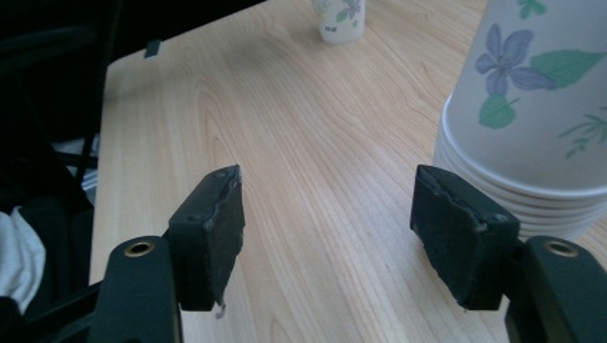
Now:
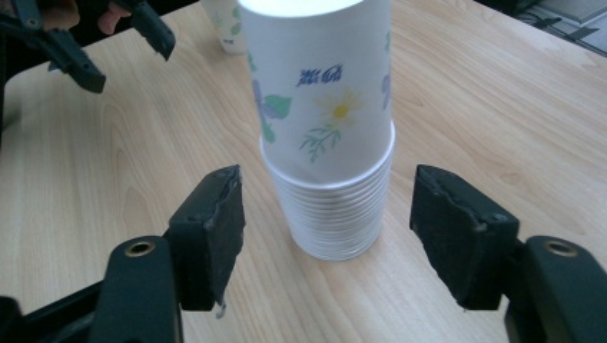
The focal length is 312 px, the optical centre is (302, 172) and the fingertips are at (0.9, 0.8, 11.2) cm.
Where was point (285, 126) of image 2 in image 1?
[553, 101]
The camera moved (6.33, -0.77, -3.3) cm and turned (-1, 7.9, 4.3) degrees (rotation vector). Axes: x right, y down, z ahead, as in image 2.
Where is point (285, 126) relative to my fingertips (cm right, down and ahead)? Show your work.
Same point in image 1: (553, 101)
Lens distortion: small
Corrected for the turn = (553, 101) rotated by (1, -7.9, -4.3) degrees = (484, 86)
Shift in x = 484 − 285 = 199 px
Pixels from centre = 484 − 302 = 182 px
Depth = (focal length × move right − pixels from centre × move ahead) ÷ shift = (312 × 6.33 − 182 × (-3.3)) ÷ 199 = (1974.96 − (-600.6)) ÷ 199 = 2575.56 ÷ 199 = 12.9 cm
Right of the camera = (x − centre x) × depth ÷ focal length = (285 − 302) × 12.9 ÷ 312 = -0.7 cm
Down from the camera = (y − centre y) × depth ÷ focal length = (126 − 172) × 12.9 ÷ 312 = -1.9 cm
Offset = (right, down, depth) − fingertips = (-0.7, -1.9, 12.9) − (0.9, 0.8, 11.2) = (-1.6, -2.7, 1.7) cm
Between the fingers? no
